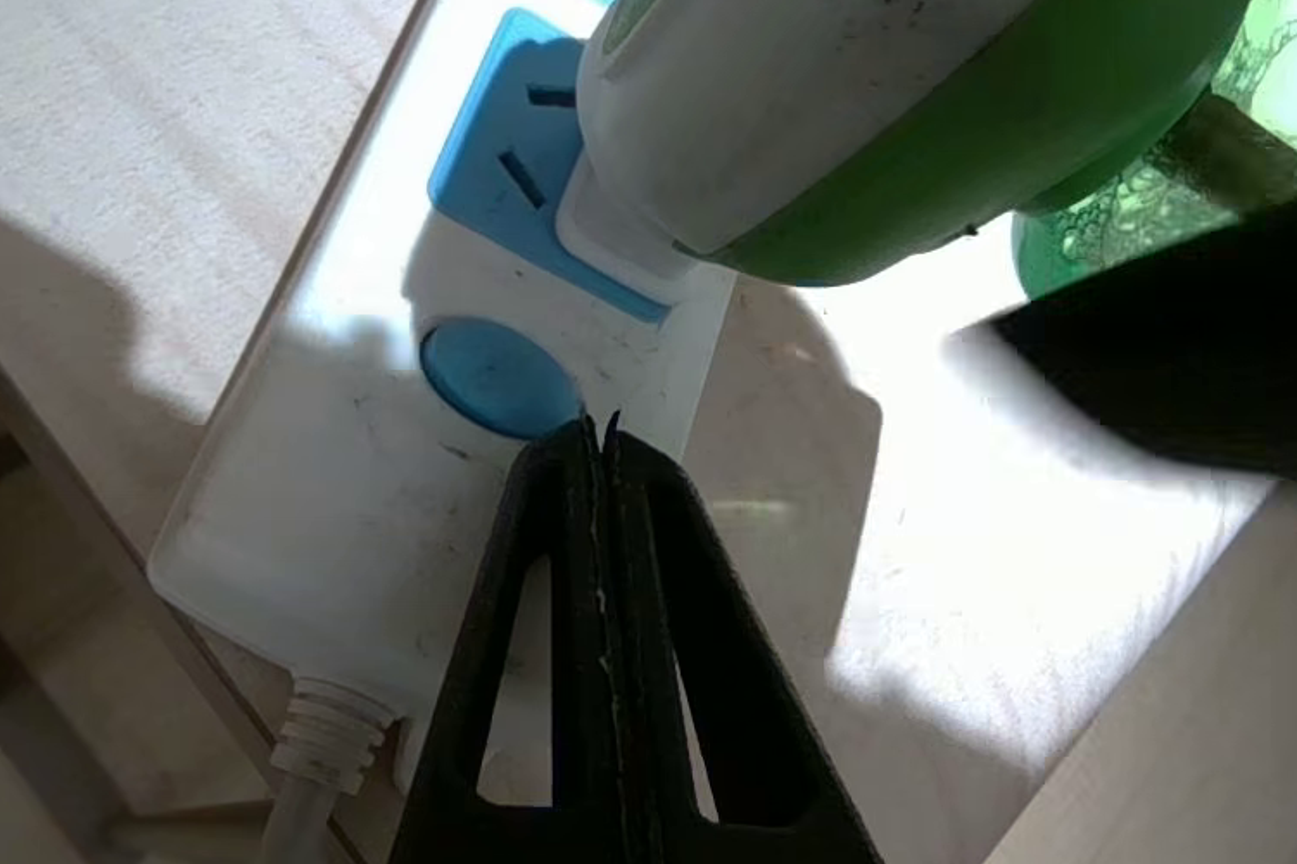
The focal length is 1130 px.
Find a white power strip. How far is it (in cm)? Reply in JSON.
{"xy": [320, 548], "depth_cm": 13.0}
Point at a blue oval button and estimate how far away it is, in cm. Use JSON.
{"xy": [503, 384], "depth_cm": 13.8}
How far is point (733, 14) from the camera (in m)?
0.10
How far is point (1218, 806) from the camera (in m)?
1.24
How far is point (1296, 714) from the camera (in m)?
1.32
